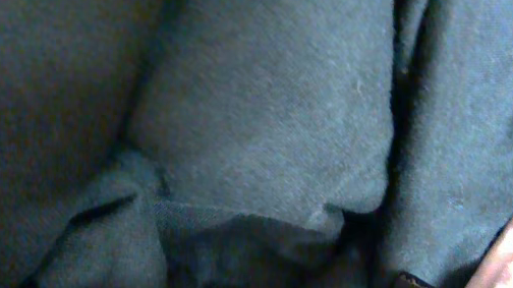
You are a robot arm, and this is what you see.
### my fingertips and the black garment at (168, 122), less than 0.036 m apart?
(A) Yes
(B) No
(B) No

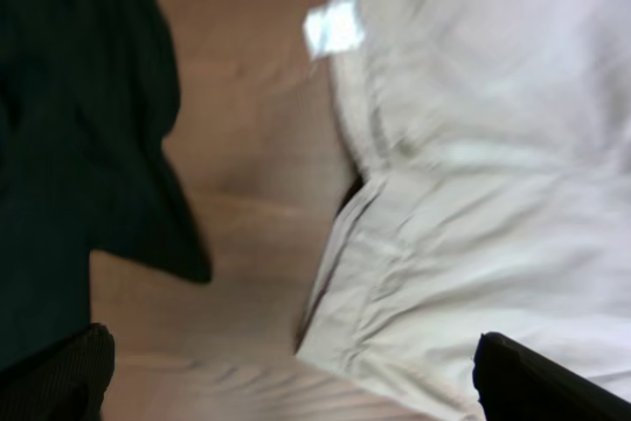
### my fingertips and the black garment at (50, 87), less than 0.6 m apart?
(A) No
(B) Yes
(B) Yes

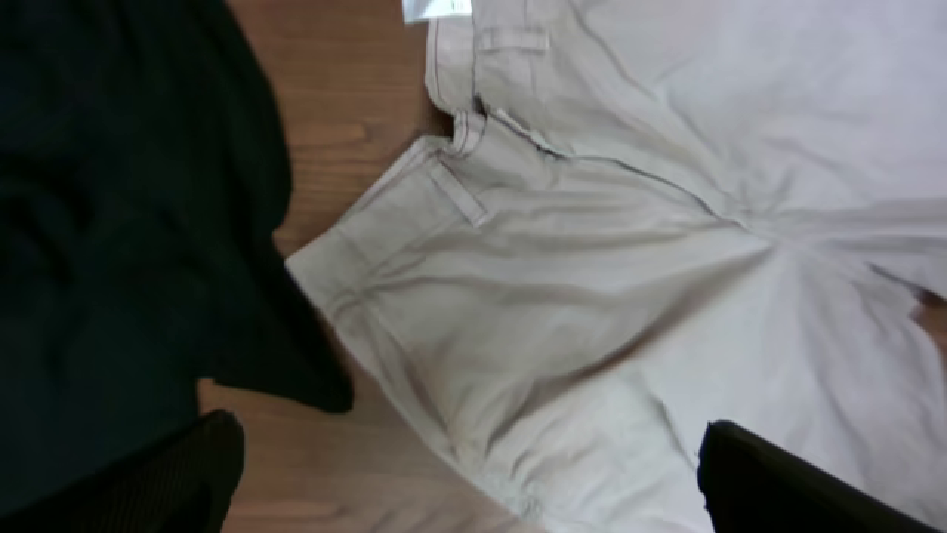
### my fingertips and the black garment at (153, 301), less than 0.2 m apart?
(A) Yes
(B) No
(B) No

